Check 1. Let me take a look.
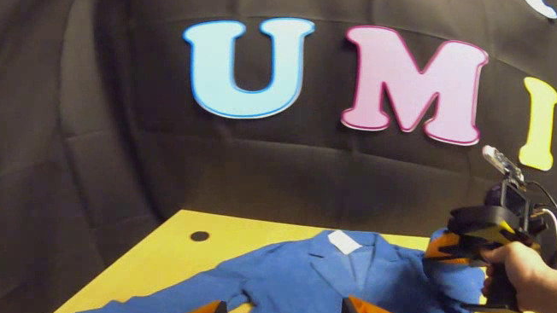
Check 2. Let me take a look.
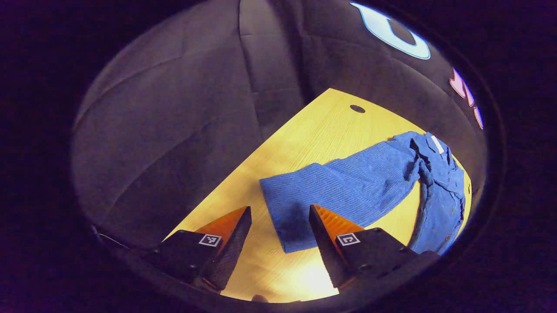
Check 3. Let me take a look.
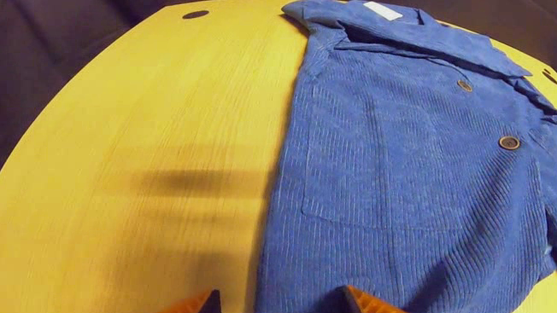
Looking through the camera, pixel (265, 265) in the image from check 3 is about 138 millimeters away.
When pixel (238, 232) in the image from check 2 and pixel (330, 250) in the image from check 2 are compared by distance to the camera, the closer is pixel (330, 250) in the image from check 2.
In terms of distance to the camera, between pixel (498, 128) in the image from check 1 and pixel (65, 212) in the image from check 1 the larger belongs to pixel (65, 212) in the image from check 1.
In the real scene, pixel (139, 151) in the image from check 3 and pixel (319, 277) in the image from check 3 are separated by 177 millimeters, point to point.
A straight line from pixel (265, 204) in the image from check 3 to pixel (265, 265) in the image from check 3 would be 45 millimeters long.
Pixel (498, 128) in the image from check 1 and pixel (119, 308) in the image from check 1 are 926 millimeters apart.
